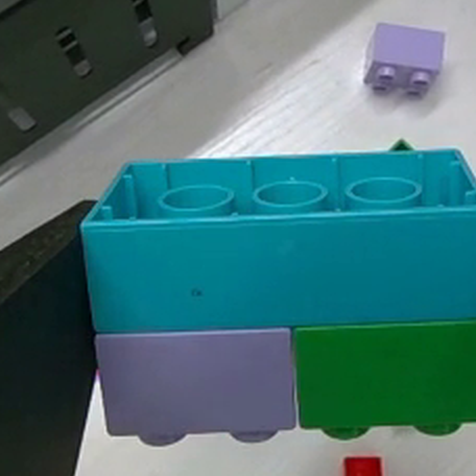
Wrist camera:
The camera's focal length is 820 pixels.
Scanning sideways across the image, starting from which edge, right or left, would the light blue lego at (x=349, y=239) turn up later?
left
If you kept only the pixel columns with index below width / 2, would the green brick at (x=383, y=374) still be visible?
no
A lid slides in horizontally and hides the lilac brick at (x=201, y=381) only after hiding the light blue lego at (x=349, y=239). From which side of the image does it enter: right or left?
right
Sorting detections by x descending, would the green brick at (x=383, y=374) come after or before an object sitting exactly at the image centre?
before
